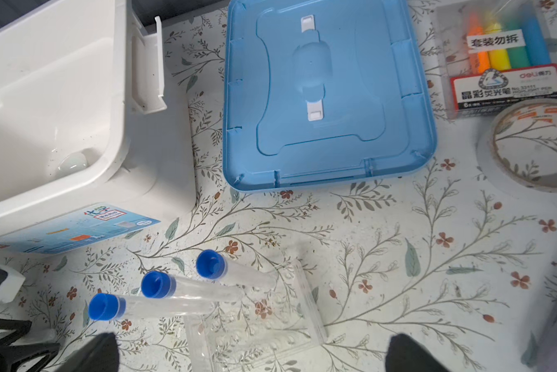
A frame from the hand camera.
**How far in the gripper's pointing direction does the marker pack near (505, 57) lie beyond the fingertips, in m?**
Close to 0.255 m.

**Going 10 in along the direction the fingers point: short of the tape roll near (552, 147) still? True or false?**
false

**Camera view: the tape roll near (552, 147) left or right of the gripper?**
Should be right.

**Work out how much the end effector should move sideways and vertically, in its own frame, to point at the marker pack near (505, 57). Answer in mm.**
It's 271 mm right and 73 mm up in the gripper's frame.

